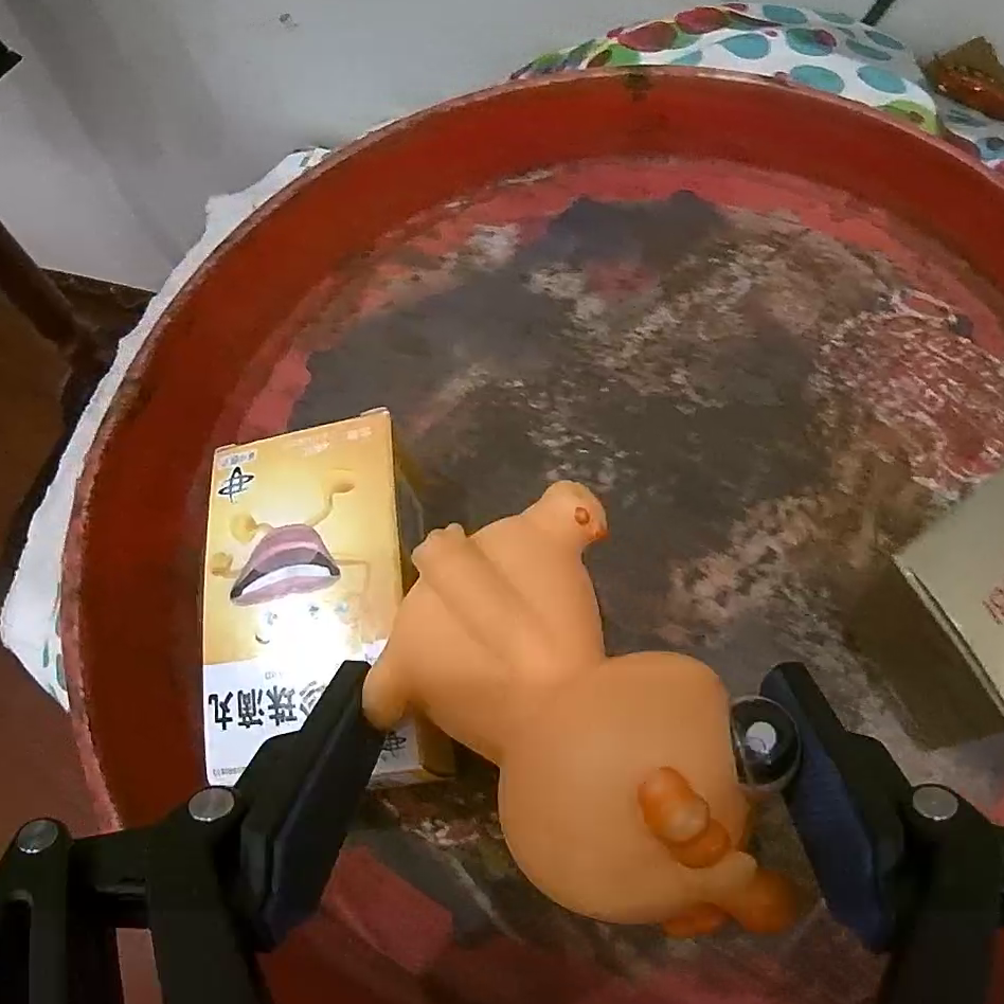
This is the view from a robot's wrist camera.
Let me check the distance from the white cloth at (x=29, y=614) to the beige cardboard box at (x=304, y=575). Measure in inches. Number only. 14.4
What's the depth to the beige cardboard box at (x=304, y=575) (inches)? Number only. 5.3
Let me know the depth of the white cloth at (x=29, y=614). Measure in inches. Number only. 12.7
